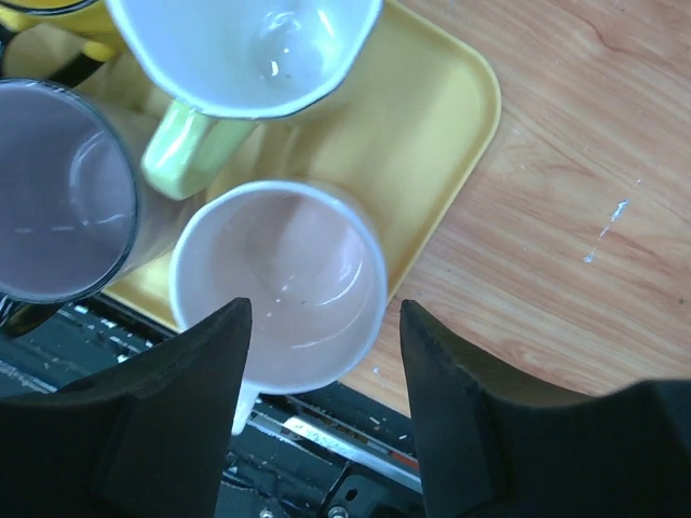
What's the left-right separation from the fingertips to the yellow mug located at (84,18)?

left: 92 mm

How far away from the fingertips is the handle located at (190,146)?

around 75 mm

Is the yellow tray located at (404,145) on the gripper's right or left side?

right

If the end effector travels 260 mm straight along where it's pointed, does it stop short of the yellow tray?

no

